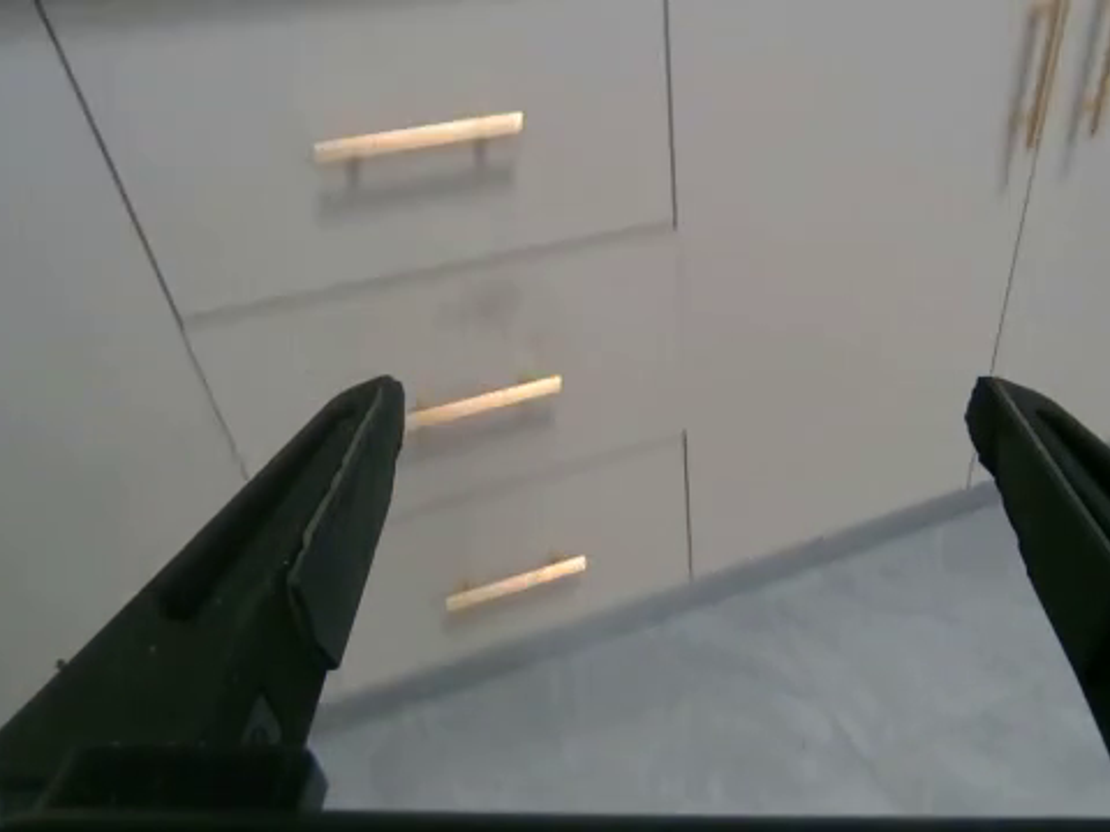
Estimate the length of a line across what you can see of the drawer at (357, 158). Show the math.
Physical span ≈ 39.6 cm
Edge pixels: (112, 158), (667, 158)
Span in the image = 667 − 112 = 555 px
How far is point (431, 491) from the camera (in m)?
0.700
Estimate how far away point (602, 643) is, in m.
0.940
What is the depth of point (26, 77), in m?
0.455
